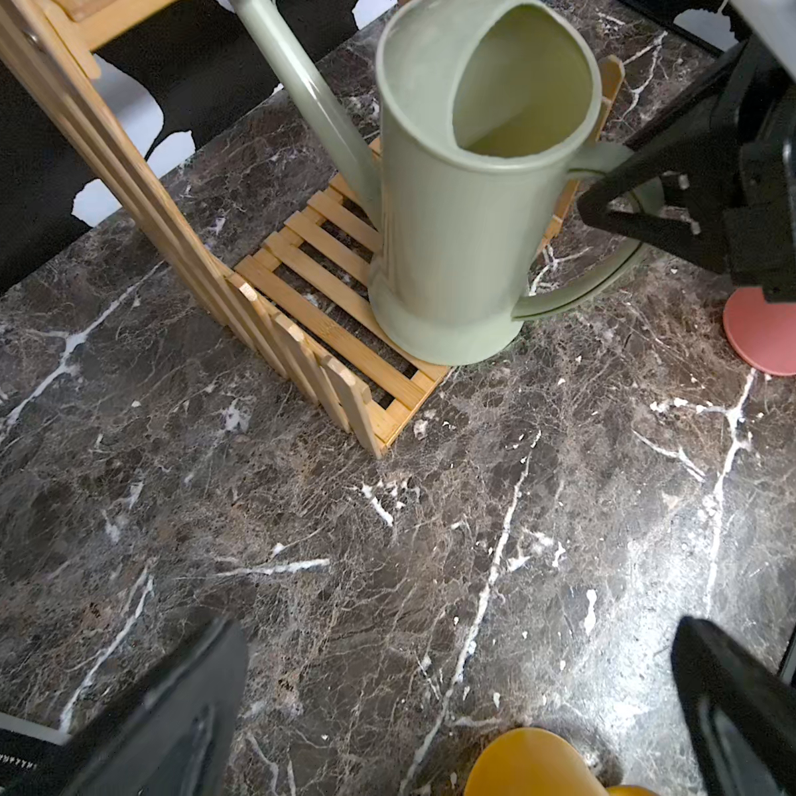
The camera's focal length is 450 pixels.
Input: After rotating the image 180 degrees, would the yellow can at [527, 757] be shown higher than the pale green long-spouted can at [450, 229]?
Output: Yes.
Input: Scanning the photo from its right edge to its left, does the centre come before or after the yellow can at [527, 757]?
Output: After.
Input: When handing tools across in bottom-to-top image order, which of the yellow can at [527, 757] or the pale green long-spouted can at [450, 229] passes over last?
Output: The pale green long-spouted can.
